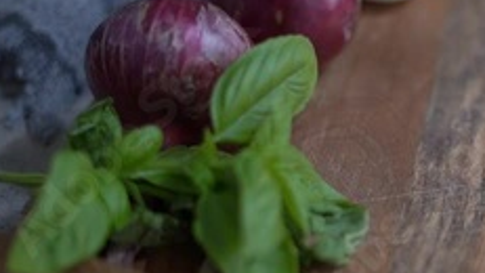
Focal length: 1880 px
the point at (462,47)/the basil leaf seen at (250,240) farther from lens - The point at (462,47).
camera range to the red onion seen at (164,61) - 66.1 centimetres.
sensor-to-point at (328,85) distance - 73.2 centimetres.
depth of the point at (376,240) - 65.8 centimetres.
